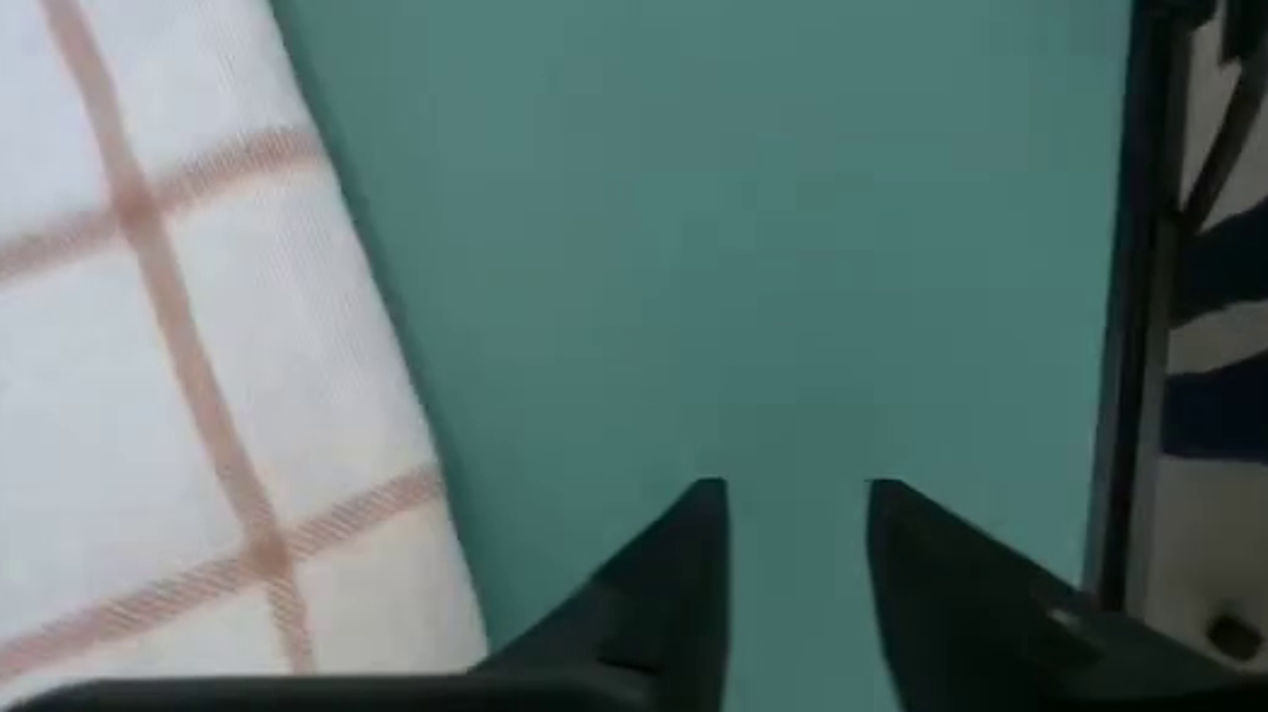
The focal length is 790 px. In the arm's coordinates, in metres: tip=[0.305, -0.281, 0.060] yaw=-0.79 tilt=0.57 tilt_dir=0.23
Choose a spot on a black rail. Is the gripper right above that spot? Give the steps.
Black rail: at (1128, 303)
Where the gripper would land: (724, 513)
Gap right in the image ≈ 0.091 m
Gap up in the image ≈ 0.045 m
Image right, in the arm's axes = (cos(yaw), sin(yaw)) = (cos(-0.79), sin(-0.79)) = (0.704, -0.710)
Image up, in the arm's axes = (-sin(yaw), cos(yaw)) = (0.710, 0.704)
Move = gap right × image right + gap up × image up = 0.091 × (0.704, -0.710) + 0.045 × (0.710, 0.704) = (0.096, -0.033) m
Target = tip + move = (0.305, -0.281) + (0.096, -0.033) = (0.401, -0.314) m
Length of the move = √(0.096² + (-0.033)²) = 0.102 m
Lined up (within 0.02 m)? 0.102 ≥ 0.02, so no
